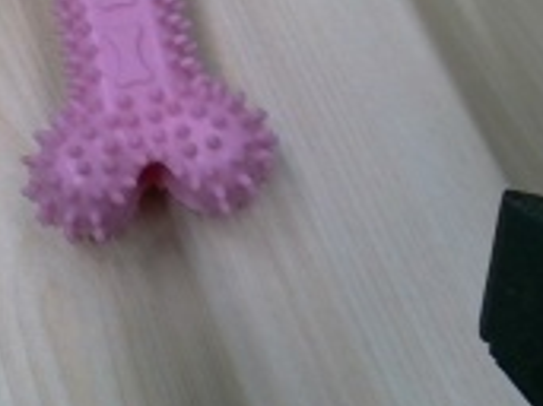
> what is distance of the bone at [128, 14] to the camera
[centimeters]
15.9
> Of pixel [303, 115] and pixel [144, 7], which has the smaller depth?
pixel [144, 7]
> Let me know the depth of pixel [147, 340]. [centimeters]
16.8
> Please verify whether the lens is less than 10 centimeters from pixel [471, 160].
no
